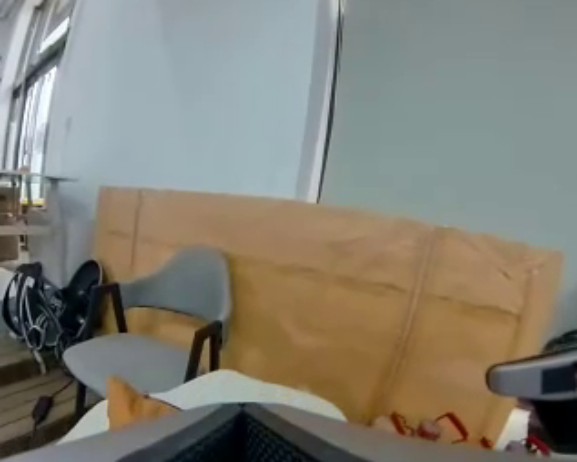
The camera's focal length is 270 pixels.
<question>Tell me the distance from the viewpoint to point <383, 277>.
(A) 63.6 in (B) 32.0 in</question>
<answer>B</answer>
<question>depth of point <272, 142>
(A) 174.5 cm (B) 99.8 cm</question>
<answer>B</answer>
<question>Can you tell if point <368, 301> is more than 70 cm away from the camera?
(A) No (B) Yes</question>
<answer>B</answer>
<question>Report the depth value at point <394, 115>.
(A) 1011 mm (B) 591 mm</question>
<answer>A</answer>
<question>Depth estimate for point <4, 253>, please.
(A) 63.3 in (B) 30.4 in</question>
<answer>A</answer>
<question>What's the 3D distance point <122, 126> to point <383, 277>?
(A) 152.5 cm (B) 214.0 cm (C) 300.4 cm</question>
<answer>A</answer>
